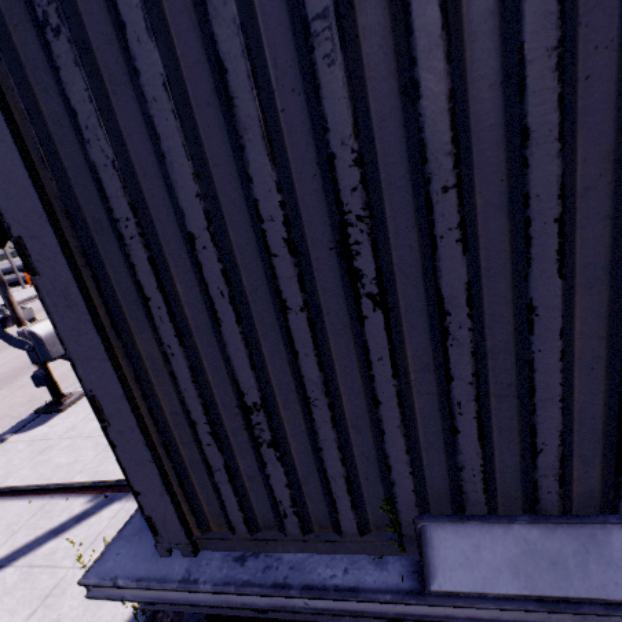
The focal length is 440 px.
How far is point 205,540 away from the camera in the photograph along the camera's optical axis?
86.0 inches

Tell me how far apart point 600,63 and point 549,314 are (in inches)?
27.2

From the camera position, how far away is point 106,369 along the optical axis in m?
1.89

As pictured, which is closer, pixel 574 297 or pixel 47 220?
pixel 574 297

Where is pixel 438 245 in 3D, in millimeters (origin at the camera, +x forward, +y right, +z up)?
(1441, 412, 203)

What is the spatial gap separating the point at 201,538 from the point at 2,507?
526 centimetres

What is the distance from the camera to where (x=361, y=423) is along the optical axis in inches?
69.6

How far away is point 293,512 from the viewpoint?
1980 mm

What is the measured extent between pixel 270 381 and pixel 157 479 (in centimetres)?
80

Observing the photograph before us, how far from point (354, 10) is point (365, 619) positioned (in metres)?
2.45

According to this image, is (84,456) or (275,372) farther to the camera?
(84,456)

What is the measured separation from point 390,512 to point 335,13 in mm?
1792

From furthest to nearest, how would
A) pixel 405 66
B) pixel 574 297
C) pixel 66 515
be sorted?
pixel 66 515 → pixel 574 297 → pixel 405 66

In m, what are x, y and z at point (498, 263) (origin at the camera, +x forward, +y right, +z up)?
(1.44, 0.61, 0.15)

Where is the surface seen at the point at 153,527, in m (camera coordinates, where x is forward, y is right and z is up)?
(2.19, -0.82, -1.13)

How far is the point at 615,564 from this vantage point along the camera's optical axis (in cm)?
153

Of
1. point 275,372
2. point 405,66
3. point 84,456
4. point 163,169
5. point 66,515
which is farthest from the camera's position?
point 84,456

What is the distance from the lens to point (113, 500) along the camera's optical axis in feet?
17.5

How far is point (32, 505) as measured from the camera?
221 inches

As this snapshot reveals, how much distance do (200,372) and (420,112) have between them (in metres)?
1.26

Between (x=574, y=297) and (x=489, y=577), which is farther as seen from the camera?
(x=489, y=577)

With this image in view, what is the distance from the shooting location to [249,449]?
6.41 feet

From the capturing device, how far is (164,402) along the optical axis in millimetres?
1979
